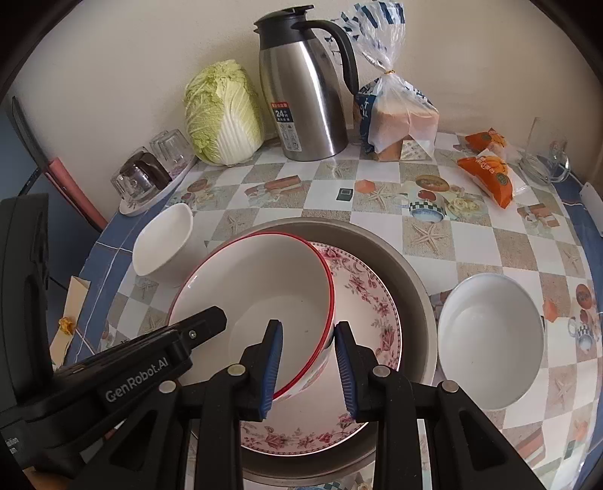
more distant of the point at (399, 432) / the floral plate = The floral plate
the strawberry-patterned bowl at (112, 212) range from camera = Can't see any strawberry-patterned bowl
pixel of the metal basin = (407, 271)
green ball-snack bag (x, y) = Not in frame
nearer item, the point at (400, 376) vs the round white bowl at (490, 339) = The point at (400, 376)
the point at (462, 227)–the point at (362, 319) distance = 183 mm
